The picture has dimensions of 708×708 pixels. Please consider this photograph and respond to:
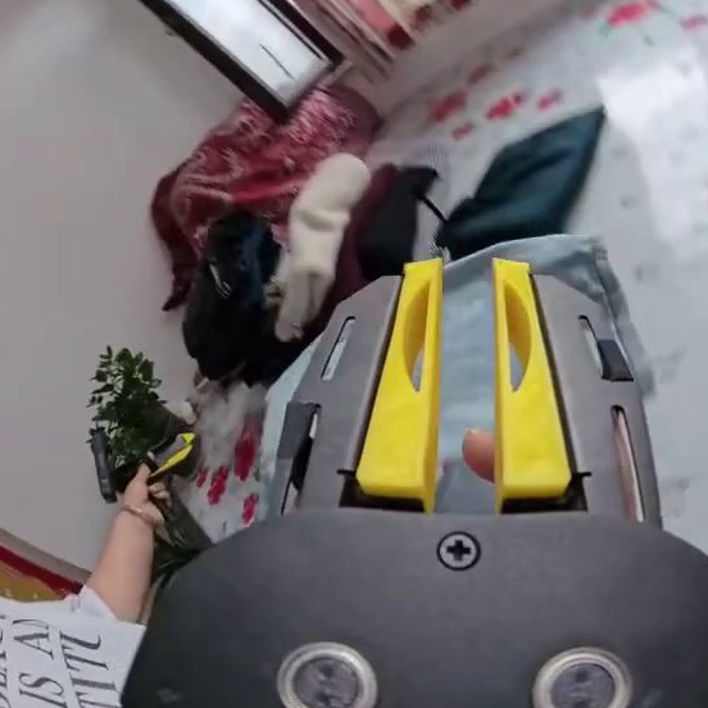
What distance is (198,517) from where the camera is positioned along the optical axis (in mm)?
986

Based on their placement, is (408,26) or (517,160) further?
(408,26)

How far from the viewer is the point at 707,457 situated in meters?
0.202

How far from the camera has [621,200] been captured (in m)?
0.360

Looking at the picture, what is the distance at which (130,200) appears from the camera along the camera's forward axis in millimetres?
1339

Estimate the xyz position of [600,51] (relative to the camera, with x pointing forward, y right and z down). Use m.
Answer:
(0.503, 0.555, -0.703)

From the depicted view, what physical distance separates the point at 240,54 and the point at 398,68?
28.56 inches

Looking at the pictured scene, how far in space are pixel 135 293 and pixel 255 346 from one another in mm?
906

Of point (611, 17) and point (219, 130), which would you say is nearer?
point (611, 17)

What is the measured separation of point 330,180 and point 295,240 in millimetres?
136

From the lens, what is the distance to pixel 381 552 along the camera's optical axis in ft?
0.171

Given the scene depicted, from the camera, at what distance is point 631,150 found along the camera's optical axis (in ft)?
1.200

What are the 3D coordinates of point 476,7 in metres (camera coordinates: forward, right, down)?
(0.828, 0.366, -1.219)

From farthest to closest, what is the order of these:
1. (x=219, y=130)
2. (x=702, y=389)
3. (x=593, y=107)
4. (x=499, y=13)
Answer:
(x=219, y=130), (x=499, y=13), (x=593, y=107), (x=702, y=389)

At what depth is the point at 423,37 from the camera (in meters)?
1.009

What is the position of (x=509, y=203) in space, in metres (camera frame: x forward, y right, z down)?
(0.493, 0.241, -0.234)

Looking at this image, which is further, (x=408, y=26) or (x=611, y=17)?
(x=408, y=26)

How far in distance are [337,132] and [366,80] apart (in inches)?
10.67

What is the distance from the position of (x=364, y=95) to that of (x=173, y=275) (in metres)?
1.151

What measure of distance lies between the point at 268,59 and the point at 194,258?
942mm

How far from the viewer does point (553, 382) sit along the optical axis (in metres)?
0.071

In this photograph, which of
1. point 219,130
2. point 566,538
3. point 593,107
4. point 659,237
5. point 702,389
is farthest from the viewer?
point 219,130

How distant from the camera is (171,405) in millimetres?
1419
